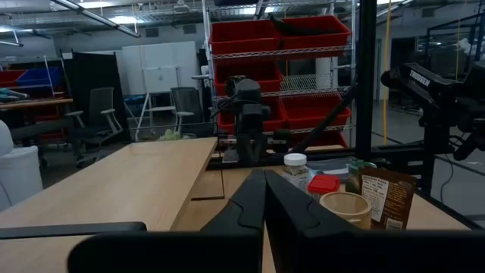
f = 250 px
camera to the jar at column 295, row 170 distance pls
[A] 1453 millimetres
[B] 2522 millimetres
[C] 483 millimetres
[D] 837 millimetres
C
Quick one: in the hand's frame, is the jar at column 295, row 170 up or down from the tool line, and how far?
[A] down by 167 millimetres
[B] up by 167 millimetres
A
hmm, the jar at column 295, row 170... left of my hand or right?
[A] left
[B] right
B
